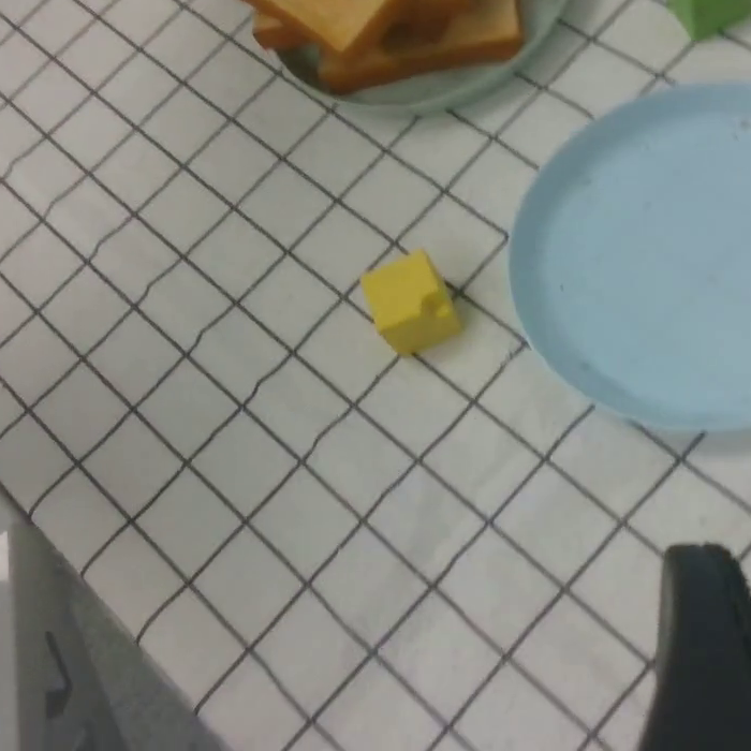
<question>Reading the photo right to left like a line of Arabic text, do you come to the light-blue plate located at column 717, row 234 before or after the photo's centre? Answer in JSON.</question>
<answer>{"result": "before"}</answer>
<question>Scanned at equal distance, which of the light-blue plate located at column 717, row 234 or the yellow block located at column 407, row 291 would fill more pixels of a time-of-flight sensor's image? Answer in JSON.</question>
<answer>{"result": "the light-blue plate"}</answer>
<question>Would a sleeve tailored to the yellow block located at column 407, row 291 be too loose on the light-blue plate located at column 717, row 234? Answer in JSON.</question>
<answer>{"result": "no"}</answer>
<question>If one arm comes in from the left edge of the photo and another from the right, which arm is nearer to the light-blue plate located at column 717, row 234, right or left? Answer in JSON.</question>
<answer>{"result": "right"}</answer>
